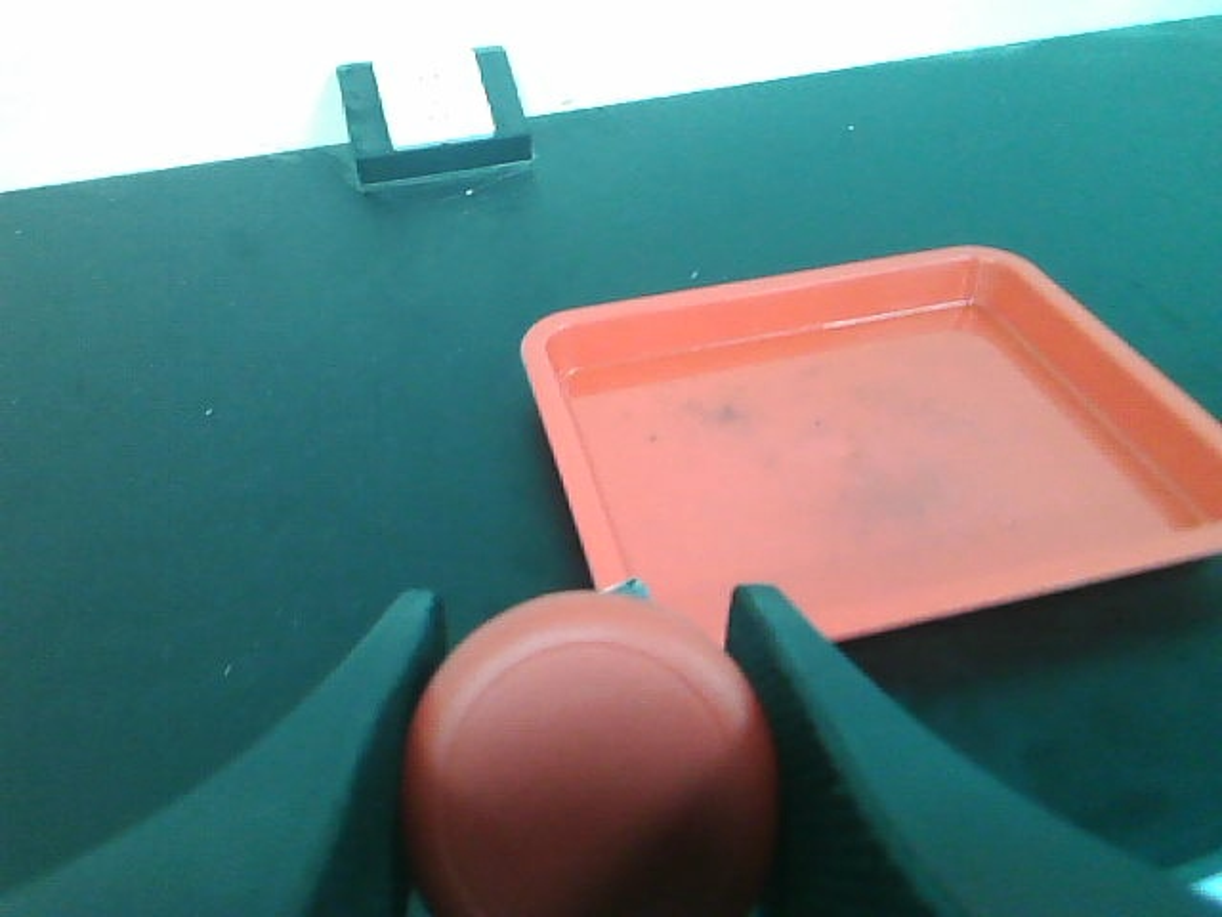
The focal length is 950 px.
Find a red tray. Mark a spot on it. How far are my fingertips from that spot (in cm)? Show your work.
Where the fingertips would meet: at (596, 654), depth ≈ 12.0 cm
Red tray: at (902, 440), depth ≈ 52.8 cm
Forward = object depth - fingertip depth = 52.8 - 12.0 = 40.8 cm
Right of the fingertips ≈ 17.0 cm
Down from the fingertips ≈ -1.8 cm
Distance = √(forward² + right² + down²) = √(40.8² + 17.0² + (-1.8)²) = 44.2 cm
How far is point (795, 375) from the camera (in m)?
0.57
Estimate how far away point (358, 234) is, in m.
0.73
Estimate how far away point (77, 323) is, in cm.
64.6
